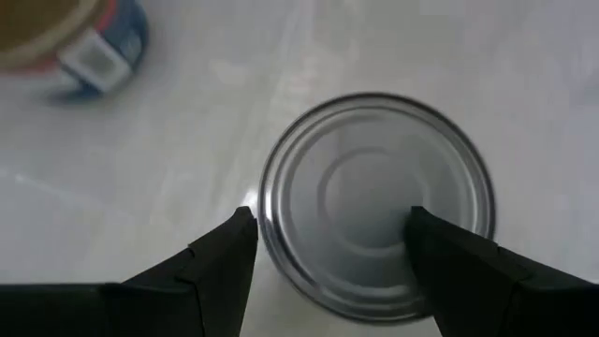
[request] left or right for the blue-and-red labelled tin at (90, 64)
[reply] left
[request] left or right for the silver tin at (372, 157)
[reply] right
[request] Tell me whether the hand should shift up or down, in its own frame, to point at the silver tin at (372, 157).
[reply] up
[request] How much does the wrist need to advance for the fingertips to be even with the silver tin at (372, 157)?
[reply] 1.2 centimeters
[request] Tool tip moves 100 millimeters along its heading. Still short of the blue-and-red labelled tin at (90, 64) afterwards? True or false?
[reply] false
